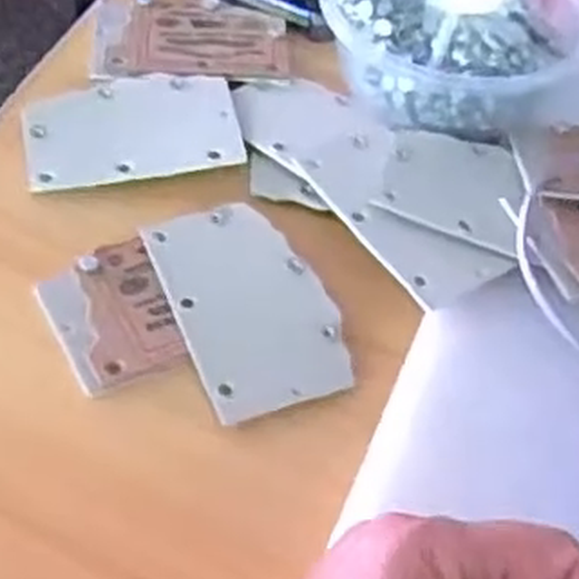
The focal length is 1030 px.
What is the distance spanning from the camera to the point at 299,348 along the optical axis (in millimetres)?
365

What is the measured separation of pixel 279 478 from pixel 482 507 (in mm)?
66

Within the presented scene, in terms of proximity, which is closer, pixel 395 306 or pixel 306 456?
pixel 306 456

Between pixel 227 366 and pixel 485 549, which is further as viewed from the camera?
pixel 227 366

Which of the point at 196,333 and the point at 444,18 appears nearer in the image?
the point at 196,333

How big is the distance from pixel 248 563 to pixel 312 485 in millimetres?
33

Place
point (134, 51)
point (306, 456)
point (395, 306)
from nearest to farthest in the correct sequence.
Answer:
point (306, 456) → point (395, 306) → point (134, 51)

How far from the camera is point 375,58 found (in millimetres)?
407

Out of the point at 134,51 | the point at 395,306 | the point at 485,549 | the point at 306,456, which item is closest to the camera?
the point at 485,549

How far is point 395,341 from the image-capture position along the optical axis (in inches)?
14.55

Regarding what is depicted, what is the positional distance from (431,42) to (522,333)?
0.122m

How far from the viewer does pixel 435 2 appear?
0.406 meters

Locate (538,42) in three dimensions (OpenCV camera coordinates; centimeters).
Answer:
(9.9, -9.8, 41.2)

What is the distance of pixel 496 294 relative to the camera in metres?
0.375

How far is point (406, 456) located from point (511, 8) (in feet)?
0.590

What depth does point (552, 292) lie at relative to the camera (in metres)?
0.377

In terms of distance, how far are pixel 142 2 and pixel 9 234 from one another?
0.141 metres

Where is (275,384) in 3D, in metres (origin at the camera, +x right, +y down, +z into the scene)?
(-0.005, 0.033, 0.359)

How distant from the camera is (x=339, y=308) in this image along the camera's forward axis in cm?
37.6

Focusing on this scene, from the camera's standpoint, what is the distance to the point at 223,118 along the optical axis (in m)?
0.422

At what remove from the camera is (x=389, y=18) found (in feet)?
1.330

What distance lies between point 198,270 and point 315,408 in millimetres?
67

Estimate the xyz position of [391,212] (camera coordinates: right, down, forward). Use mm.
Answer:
(39, -29, 391)
